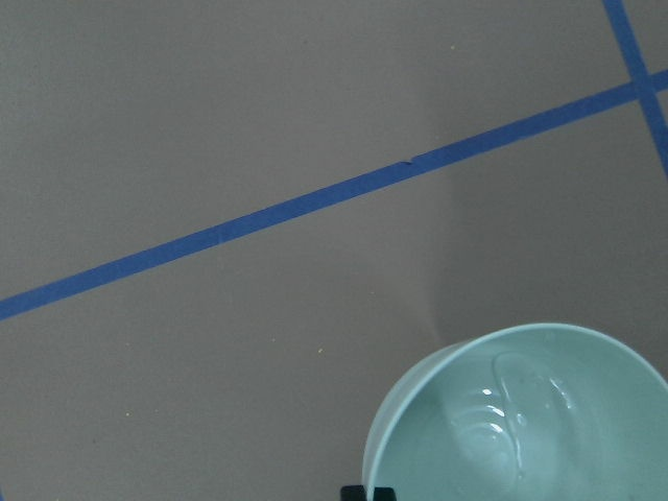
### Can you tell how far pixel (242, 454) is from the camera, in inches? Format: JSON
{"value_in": 10.3}

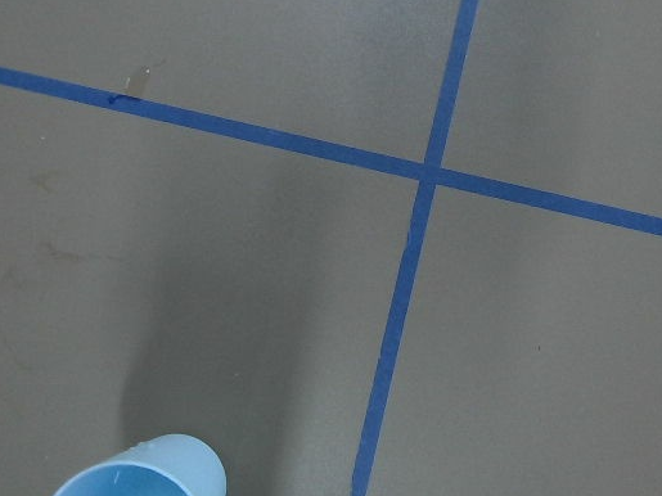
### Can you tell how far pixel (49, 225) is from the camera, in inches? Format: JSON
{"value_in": 14.0}

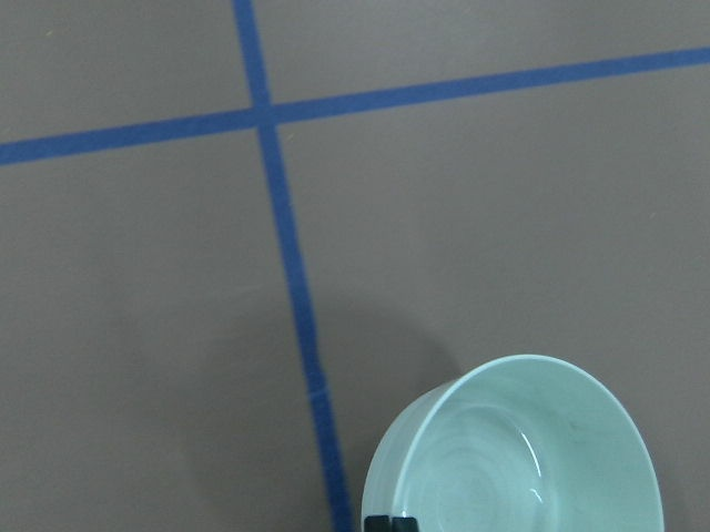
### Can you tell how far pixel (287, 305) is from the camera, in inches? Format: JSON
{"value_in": 10.1}

